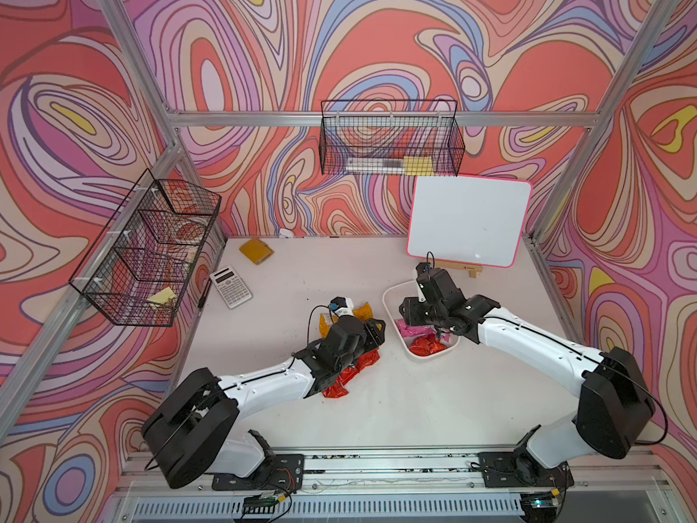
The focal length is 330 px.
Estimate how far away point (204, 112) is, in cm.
90.6
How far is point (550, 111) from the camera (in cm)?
91.9
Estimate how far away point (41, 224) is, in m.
0.566
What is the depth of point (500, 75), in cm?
85.5
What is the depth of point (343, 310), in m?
0.785
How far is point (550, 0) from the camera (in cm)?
73.5
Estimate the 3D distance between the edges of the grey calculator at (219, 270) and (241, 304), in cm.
15.6
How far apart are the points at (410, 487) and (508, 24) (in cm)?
108.9
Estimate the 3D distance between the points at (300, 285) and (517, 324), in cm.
71.4
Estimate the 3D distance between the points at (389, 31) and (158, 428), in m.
0.915
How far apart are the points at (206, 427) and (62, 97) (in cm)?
66.0
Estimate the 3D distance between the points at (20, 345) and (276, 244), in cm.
76.0
